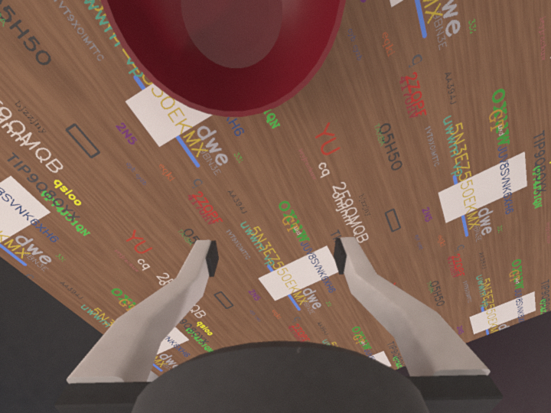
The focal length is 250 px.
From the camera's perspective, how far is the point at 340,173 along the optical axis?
0.210 metres

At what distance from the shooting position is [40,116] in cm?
17.5

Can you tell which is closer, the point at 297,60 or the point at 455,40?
the point at 297,60

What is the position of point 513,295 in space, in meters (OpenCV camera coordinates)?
(0.280, 0.105, 0.291)

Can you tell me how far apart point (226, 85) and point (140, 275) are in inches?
7.62

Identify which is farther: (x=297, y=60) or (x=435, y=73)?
(x=435, y=73)

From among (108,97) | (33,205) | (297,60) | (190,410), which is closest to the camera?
(190,410)

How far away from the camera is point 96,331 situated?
1441 millimetres

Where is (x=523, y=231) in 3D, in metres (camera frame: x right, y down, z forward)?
(0.252, 0.025, 0.251)

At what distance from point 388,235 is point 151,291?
24.2 centimetres

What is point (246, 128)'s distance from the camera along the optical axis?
0.189 m

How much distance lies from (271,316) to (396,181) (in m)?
0.192

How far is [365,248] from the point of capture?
0.246 m

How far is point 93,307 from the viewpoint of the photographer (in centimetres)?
25.3

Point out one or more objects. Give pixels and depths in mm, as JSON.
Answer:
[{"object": "bowl", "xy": [227, 48], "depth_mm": 163}]

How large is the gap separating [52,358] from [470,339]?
2.142 m

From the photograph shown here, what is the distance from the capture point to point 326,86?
18.1 cm

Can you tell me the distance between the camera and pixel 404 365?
13.16 inches
